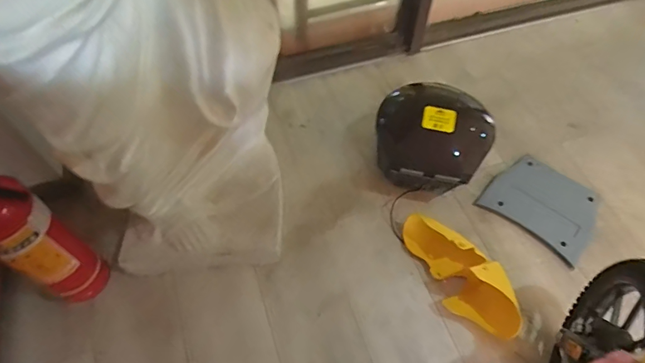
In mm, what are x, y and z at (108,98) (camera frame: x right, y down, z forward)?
(-302, -117, 589)

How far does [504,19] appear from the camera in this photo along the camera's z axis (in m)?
1.542

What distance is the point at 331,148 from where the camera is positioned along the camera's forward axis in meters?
1.322

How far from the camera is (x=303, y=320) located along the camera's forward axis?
0.985 m

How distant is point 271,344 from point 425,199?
553 mm

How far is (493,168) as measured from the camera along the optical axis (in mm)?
1219

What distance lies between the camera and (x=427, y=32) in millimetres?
1429

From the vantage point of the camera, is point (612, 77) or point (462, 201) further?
point (612, 77)

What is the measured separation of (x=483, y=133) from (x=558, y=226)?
0.313 metres

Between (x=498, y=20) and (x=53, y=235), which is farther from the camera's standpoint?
(x=498, y=20)

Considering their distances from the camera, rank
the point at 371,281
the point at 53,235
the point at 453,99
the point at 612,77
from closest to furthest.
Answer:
the point at 53,235, the point at 371,281, the point at 453,99, the point at 612,77

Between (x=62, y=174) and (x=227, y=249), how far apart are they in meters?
0.423

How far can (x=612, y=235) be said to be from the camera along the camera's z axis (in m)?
1.142

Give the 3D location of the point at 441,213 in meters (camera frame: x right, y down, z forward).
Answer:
(0.326, 0.087, 1.139)

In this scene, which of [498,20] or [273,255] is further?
[498,20]

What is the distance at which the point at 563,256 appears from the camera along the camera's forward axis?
1.075 m

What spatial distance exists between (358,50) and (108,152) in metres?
1.046

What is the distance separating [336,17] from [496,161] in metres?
0.778

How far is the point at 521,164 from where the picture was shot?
1215mm

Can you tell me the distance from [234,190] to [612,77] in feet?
4.999

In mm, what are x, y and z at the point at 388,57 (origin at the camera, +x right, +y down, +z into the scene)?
(243, -457, 1541)

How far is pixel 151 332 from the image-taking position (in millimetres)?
952

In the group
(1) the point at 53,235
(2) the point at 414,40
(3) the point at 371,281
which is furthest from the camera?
(2) the point at 414,40
